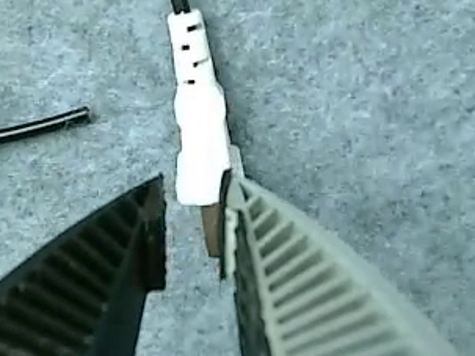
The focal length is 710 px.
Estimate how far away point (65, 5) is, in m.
0.153
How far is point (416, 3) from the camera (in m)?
0.149
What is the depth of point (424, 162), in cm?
16.3
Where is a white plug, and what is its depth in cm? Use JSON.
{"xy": [206, 154], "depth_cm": 14.9}
